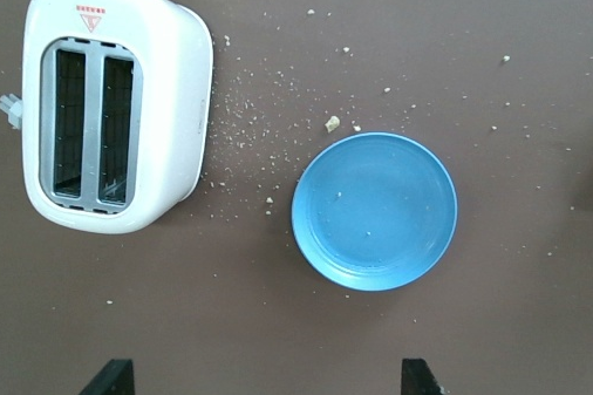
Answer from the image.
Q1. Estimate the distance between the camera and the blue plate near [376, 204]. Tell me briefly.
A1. Looks like 558 millimeters.

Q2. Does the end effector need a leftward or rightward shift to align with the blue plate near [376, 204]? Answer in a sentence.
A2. Pretty sure it's right.

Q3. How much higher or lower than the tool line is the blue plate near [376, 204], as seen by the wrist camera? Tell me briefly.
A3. About 19 millimeters up.

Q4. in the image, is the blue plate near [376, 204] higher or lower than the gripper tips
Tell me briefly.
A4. In the image, the blue plate near [376, 204] appears higher than the gripper tips.

